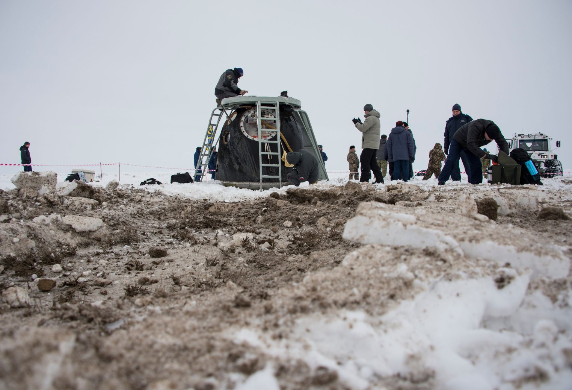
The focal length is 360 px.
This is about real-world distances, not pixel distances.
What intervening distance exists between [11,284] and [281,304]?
109 inches

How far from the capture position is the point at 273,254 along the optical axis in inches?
156

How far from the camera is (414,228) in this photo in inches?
102

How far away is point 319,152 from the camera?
10.5m

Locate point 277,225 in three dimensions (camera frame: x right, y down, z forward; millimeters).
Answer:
(-125, 461, 5504)

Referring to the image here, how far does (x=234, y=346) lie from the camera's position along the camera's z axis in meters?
1.75

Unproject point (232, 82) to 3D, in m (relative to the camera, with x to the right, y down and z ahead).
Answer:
(-1.47, -3.07, 9.91)

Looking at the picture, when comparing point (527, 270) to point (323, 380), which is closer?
point (323, 380)

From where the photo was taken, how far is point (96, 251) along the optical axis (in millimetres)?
4453

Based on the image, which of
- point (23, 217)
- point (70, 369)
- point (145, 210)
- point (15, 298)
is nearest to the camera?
point (70, 369)

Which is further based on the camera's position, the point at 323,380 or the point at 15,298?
the point at 15,298

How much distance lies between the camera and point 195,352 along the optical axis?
1.71 metres

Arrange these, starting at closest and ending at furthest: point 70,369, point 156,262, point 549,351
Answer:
point 70,369
point 549,351
point 156,262

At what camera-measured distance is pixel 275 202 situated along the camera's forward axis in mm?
6605

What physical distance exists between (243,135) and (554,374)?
27.3 feet

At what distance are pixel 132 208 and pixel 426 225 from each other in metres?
5.06

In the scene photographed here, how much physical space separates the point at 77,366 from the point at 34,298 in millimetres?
1780

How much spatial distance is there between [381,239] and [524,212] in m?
2.47

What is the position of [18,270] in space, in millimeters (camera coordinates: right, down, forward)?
(-2659, 754, 3613)

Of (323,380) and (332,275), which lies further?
(332,275)

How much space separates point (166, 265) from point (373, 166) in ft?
21.4

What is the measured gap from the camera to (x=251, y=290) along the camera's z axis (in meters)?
2.57

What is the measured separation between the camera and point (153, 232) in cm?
532
